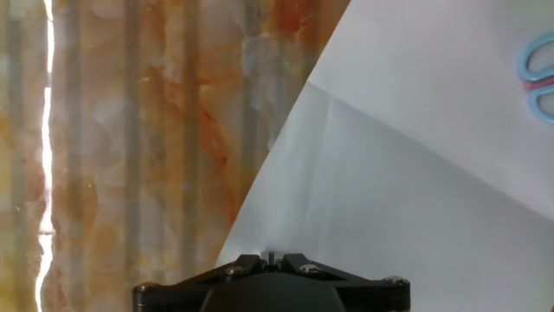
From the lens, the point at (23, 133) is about 265 mm away.
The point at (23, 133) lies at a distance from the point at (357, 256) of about 242 mm.
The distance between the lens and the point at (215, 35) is 258 mm.
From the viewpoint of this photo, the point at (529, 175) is 264 mm away.
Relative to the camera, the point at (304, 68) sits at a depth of 260 mm.
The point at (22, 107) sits 263 mm from the camera.
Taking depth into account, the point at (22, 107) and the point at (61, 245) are 97 mm apart.
